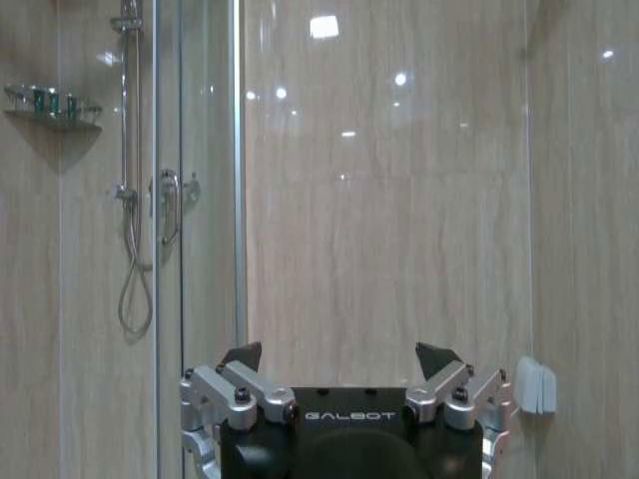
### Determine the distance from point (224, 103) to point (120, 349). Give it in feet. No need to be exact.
roughly 3 feet

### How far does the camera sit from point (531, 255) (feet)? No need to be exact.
roughly 4 feet

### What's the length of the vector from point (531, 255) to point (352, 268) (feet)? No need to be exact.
roughly 2 feet

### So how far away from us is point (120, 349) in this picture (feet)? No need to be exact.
roughly 5 feet

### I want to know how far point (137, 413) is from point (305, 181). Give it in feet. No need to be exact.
roughly 3 feet

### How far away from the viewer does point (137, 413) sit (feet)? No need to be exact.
roughly 4 feet

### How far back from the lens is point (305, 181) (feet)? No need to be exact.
roughly 4 feet

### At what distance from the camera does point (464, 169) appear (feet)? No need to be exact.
roughly 4 feet

